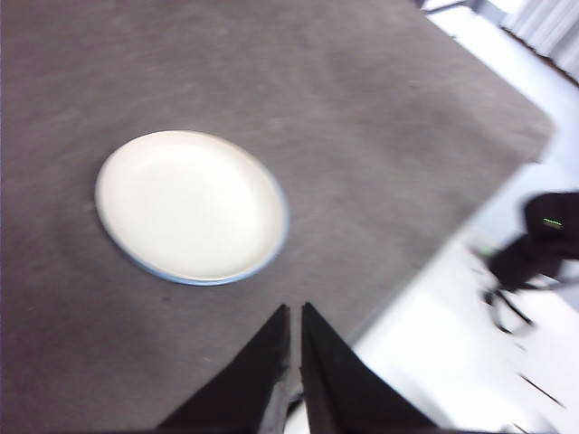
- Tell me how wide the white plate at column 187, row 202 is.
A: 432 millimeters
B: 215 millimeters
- B: 215 millimeters
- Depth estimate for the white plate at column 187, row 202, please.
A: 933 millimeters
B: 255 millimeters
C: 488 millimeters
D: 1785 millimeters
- C: 488 millimeters
